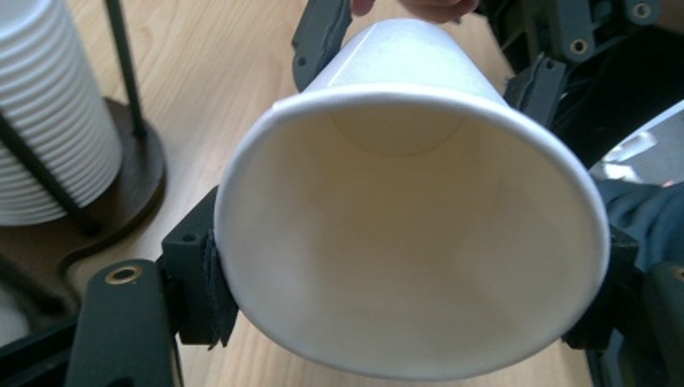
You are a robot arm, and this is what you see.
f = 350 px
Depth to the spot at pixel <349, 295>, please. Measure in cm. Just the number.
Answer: 8.4
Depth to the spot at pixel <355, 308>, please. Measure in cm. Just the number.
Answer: 8.3
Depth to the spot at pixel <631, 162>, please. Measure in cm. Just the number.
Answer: 163.3
